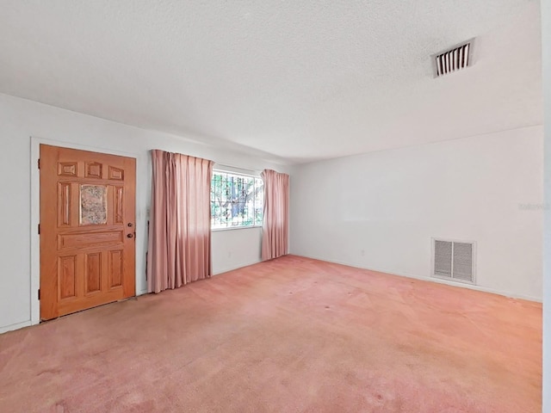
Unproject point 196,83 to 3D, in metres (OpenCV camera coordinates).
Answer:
(-0.71, -1.11, 1.99)

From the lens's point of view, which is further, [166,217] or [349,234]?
[349,234]

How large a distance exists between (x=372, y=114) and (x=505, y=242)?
279 cm

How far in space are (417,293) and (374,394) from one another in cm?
226

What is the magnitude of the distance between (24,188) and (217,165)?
8.21ft

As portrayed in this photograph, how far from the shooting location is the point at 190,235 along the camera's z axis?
12.1ft

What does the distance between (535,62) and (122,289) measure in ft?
15.9

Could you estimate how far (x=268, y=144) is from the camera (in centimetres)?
393

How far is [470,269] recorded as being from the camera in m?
3.50

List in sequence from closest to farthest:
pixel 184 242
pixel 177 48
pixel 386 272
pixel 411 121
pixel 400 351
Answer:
pixel 177 48 → pixel 400 351 → pixel 411 121 → pixel 184 242 → pixel 386 272

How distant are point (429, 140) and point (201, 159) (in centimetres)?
386

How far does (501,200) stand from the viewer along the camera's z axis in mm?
3254

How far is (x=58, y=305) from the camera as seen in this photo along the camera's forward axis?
2.54 metres

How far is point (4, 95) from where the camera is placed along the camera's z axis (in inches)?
88.4

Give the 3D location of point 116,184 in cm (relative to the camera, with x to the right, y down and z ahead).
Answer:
(-213, -29, 296)

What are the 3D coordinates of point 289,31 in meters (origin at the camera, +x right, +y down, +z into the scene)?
(0.09, -1.11, 1.40)

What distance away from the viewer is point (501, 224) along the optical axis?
3258mm

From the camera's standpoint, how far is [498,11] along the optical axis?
4.12 ft

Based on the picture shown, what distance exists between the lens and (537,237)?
3.03 meters

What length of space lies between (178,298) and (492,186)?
4.89m

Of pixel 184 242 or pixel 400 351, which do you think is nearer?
pixel 400 351

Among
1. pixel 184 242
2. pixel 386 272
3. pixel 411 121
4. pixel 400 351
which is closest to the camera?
pixel 400 351
